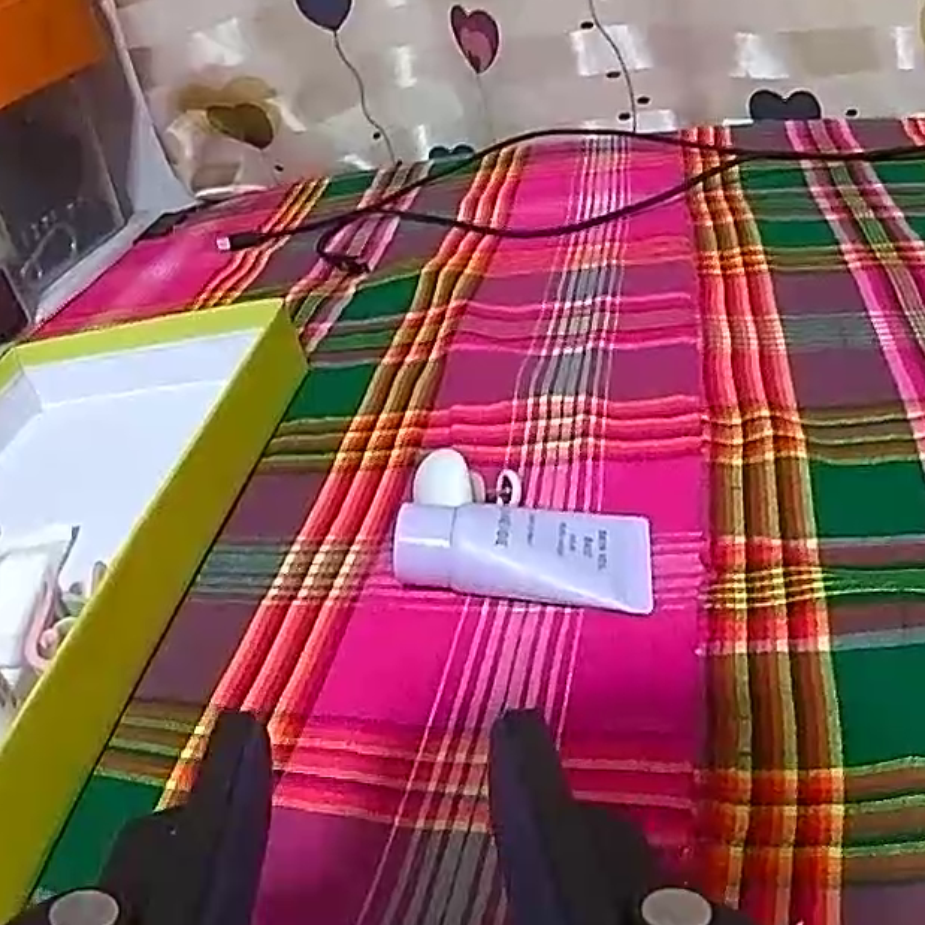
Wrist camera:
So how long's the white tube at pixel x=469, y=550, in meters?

0.070 m

